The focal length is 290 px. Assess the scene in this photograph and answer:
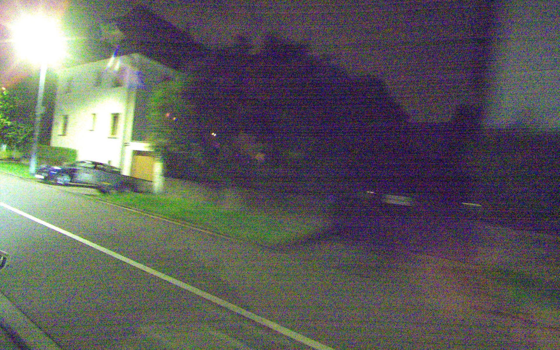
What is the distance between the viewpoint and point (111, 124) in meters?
17.7

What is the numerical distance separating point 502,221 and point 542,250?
0.79 metres

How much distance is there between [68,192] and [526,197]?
42.9 ft

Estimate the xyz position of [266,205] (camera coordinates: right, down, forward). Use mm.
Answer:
(-461, 661, 8873)

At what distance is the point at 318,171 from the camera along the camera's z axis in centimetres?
788

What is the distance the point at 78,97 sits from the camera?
19.7 m

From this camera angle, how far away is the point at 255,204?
29.9 feet

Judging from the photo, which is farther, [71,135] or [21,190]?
[71,135]

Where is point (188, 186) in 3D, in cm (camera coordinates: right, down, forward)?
(-347, 13, 1078)

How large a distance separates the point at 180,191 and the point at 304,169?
5276 millimetres

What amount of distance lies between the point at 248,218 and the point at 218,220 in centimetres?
87

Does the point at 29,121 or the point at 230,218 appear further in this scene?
the point at 29,121

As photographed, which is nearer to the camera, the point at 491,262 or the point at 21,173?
the point at 491,262

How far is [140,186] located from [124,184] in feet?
2.74

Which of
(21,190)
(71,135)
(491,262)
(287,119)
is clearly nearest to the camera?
(491,262)

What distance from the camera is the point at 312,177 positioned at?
8457mm

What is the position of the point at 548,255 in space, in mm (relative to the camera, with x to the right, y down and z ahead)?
(5074, 1335, 5467)

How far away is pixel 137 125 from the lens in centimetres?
1660

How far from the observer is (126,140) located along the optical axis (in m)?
16.4

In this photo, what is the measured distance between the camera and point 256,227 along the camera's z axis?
22.8 feet

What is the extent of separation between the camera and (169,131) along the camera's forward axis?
10.7m

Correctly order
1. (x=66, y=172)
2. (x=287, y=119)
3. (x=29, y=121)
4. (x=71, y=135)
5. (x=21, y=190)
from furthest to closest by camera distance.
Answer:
(x=29, y=121), (x=71, y=135), (x=66, y=172), (x=21, y=190), (x=287, y=119)

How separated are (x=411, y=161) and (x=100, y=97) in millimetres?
20862
